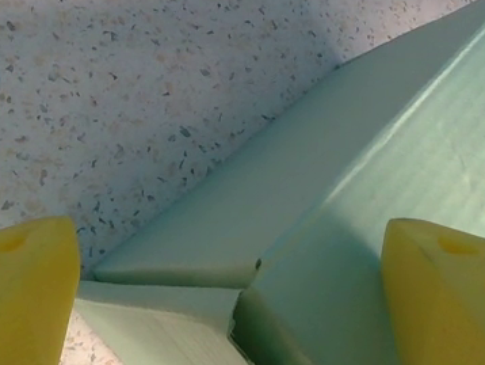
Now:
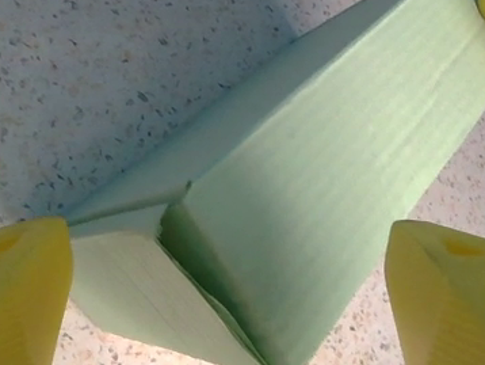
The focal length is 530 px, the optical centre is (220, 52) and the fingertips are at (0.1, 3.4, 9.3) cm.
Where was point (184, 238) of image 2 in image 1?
[257, 330]
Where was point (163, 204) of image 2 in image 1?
[232, 289]
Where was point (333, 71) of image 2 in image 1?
[407, 119]
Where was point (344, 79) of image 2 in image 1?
[422, 126]
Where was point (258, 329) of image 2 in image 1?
out of view
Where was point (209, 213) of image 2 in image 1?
[282, 296]
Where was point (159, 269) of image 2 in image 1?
[227, 362]
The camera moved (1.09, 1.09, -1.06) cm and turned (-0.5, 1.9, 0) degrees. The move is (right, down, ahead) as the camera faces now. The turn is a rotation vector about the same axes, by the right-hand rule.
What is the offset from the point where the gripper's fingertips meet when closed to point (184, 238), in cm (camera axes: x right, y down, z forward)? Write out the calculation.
Same point in image 1: (257, 330)
Lens distortion: small
Without the rotation = (257, 330) rotated by (0.5, -1.9, 0) degrees = (239, 324)
Parallax in y = 324 − 238 = 86 px
Pixels from centre = 324 − 52 = 272 px
Depth = (focal length × move down − pixels from centre × move ahead) ÷ parallax = (530 × 1.09 − 272 × (-1.06)) ÷ 86 = (577.7 − (-288.32)) ÷ 86 = 866.02 ÷ 86 = 10.1 cm
Right of the camera = (x − centre x) × depth ÷ focal length = (184 − 220) × 10.1 ÷ 530 = -0.7 cm
Down from the camera = (y − centre y) × depth ÷ focal length = (238 − 52) × 10.1 ÷ 530 = 3.5 cm
Offset = (right, down, depth) − fingertips = (-0.7, 3.5, 10.1) − (0.1, 3.4, 9.3) = (-0.8, 0.1, 0.8) cm
If I closed now, would that point be between the fingertips? maybe
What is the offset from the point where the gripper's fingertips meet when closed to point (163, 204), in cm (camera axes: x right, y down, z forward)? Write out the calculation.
Same point in image 1: (232, 289)
Lens distortion: small
Without the rotation = (232, 289) rotated by (0.5, -1.9, 0) degrees = (214, 283)
Parallax in y = 283 − 204 = 79 px
Pixels from centre = 283 − 52 = 231 px
Depth = (focal length × move down − pixels from centre × move ahead) ÷ parallax = (530 × 1.09 − 231 × (-1.06)) ÷ 79 = (577.7 − (-244.86)) ÷ 79 = 822.56 ÷ 79 = 10.4 cm
Right of the camera = (x − centre x) × depth ÷ focal length = (163 − 220) × 10.4 ÷ 530 = -1.1 cm
Down from the camera = (y − centre y) × depth ÷ focal length = (204 − 52) × 10.4 ÷ 530 = 3.0 cm
Offset = (right, down, depth) − fingertips = (-1.1, 3.0, 10.4) − (0.1, 3.4, 9.3) = (-1.2, -0.4, 1.1) cm
If I closed now, would that point be between the fingertips? maybe
